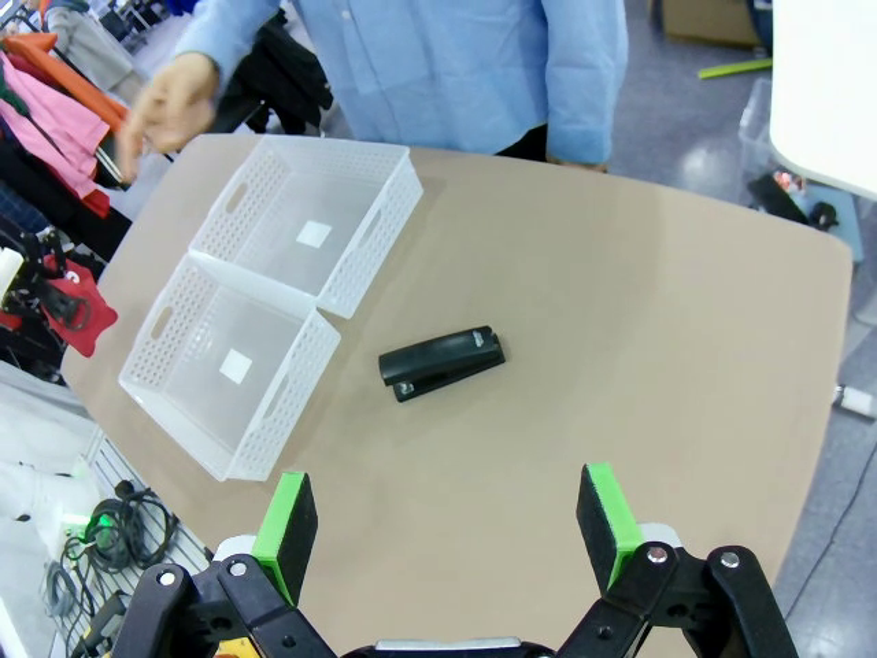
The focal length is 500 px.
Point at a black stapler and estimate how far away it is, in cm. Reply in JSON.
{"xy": [440, 362], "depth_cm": 46.3}
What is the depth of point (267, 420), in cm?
49.8
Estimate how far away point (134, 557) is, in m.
0.725
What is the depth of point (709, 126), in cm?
153.4
